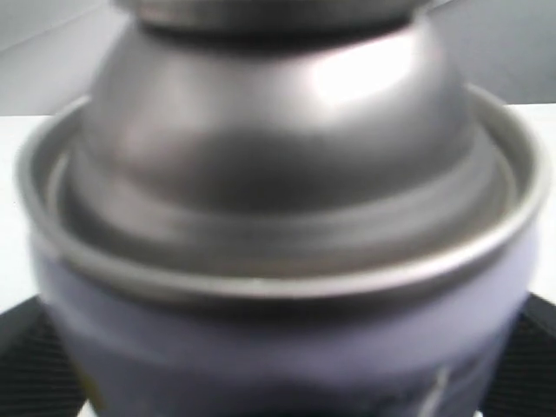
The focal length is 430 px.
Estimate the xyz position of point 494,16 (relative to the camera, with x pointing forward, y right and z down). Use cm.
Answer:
(58.6, 29.6, -23.4)

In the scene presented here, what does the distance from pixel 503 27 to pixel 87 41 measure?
56.1 cm

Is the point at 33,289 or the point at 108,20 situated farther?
the point at 108,20

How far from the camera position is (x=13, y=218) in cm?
25.5

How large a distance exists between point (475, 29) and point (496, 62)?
0.06 meters

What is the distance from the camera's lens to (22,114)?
61.8cm

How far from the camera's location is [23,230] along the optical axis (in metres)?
0.24

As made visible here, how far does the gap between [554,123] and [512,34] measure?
0.32m

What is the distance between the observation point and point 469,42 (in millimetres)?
605

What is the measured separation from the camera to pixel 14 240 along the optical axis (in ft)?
0.78

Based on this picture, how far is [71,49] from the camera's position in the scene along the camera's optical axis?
56.9 centimetres

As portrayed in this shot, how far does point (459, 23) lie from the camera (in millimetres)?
587

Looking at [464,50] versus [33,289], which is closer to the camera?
[33,289]

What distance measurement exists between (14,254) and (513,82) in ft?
2.21

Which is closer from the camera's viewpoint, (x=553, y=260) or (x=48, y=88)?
(x=553, y=260)

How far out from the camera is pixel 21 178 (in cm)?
29.4

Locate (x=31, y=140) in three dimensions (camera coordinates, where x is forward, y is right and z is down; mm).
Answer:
(344, -195, -39)
